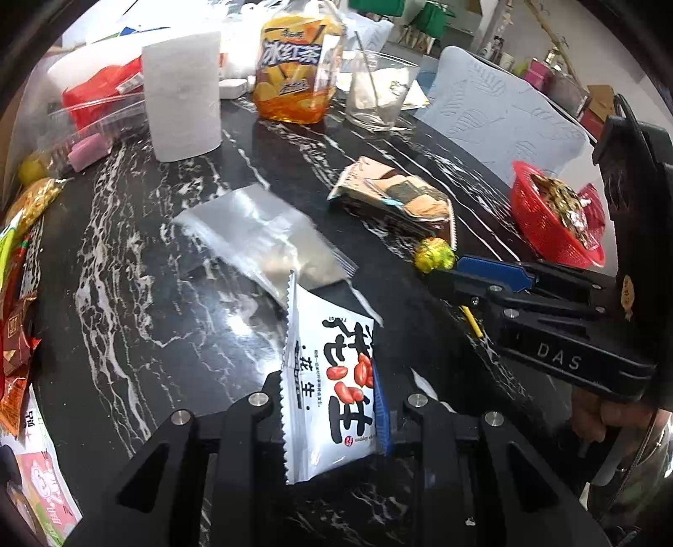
From where the camera stands, is the black marble table at (168, 320) or the spot at pixel (297, 335) closer? Reply in plain English. Answer: Looks like the spot at pixel (297, 335).
What's the 3D distance the spot at pixel (320, 155) to the lollipop at (434, 253)? Use millimetres. Reply in plain English. Answer: 157mm
Determine the distance from the black marble table at (168, 320) to the white peanut packet at (332, 379). Use millimetres. Reply in plain English. Answer: It comes to 99mm.
I'm wondering how far the spot at pixel (297, 335) is from the spot at pixel (529, 360). Use millimetres. Reply in plain English. Answer: I get 91mm.
I want the one farther from the camera, the white peanut packet at (332, 379) or the lollipop at (434, 253). Reply in plain English. Answer: That's the lollipop.
Please report the distance between the lens and the spot at pixel (488, 467). Use millimetres. Reply in plain English. Answer: Depth: 46mm.
Could you estimate how far the spot at pixel (437, 341) is from the camera? Use millimetres. Reply in plain English. Answer: I'd say 150mm.
Please estimate how far the spot at pixel (258, 378) lies from the spot at pixel (488, 467). Use millimetres. Reply in plain English. Answer: I get 107mm.
